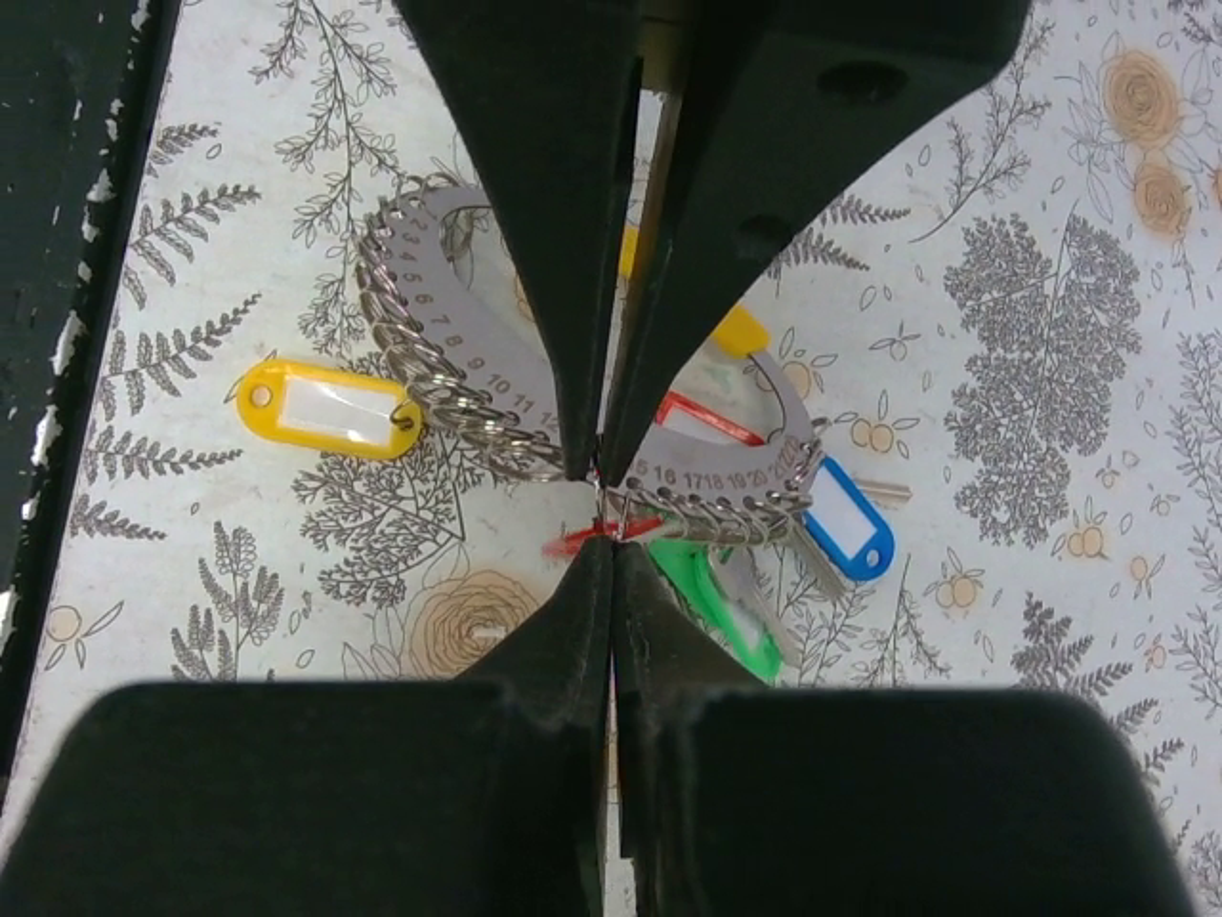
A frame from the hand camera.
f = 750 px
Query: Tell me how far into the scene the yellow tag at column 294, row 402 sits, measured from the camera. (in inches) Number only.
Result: 7.8
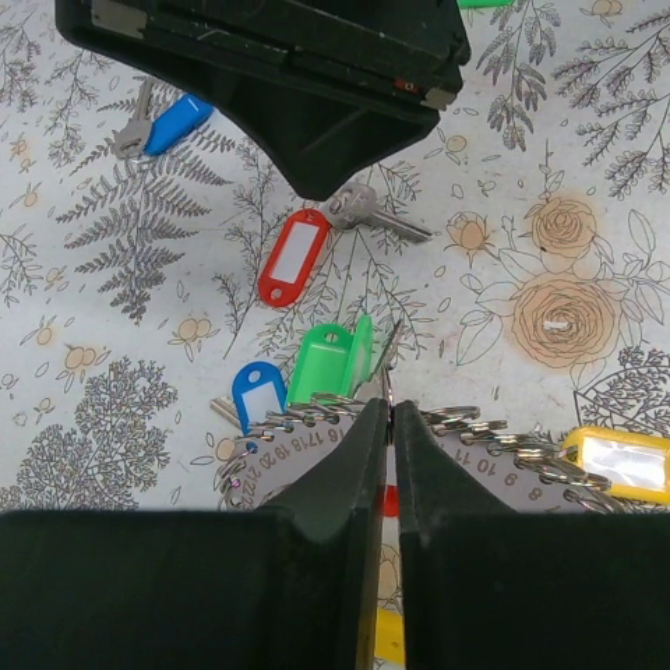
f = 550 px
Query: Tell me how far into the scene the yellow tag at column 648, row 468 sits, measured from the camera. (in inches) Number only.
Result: 7.0
